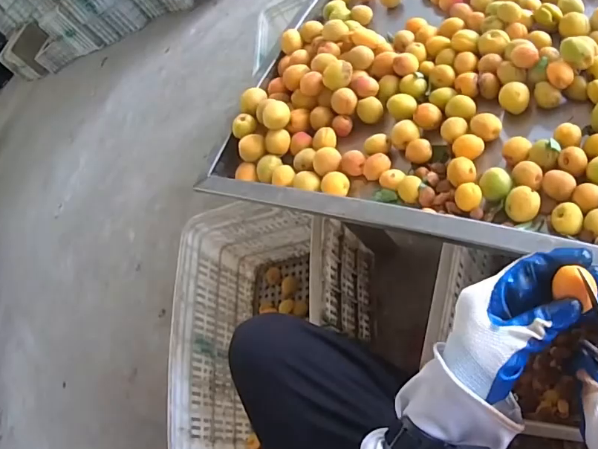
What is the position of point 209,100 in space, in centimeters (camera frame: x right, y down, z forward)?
(-37.6, -48.4, 174.6)

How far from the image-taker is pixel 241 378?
498 millimetres

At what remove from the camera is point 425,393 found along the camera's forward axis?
325 millimetres

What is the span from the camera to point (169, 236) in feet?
4.698

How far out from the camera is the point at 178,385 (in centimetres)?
84.6

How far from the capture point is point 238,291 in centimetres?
109.3

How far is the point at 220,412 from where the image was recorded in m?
0.911

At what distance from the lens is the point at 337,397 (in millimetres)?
459

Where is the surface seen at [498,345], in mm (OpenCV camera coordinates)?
(139, 86, 292)

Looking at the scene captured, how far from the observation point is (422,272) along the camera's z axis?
94.1 centimetres

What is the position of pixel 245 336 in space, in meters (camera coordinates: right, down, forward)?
(-0.066, 0.126, 0.517)

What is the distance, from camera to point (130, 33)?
249.5 cm
